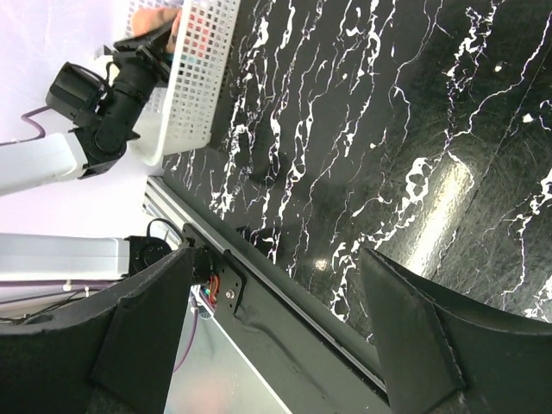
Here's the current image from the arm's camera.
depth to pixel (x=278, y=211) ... 47 centimetres
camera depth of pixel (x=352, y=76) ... 38 centimetres
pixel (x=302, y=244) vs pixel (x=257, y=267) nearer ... pixel (x=302, y=244)
